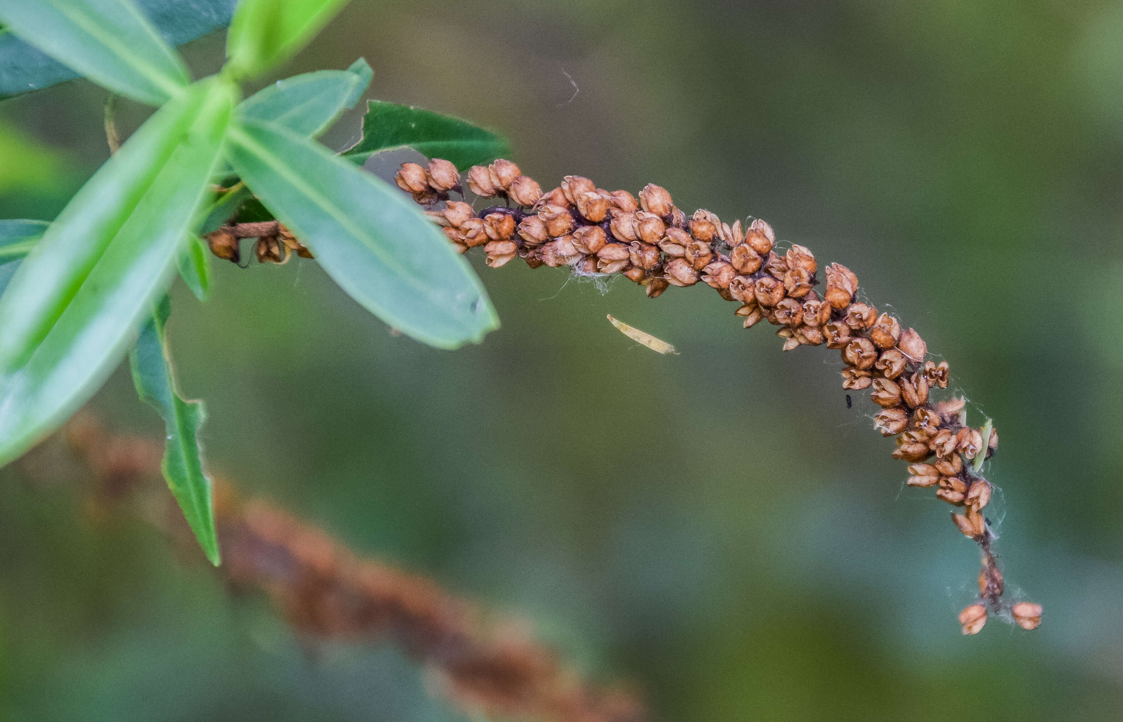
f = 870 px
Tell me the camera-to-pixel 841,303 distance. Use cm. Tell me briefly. I'd say 10.7 cm.
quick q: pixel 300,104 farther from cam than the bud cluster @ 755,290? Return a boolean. false
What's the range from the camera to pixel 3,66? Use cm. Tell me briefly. 9.4 cm from the camera.
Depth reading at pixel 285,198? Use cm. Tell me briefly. The camera is 7.9 cm from pixel 285,198.
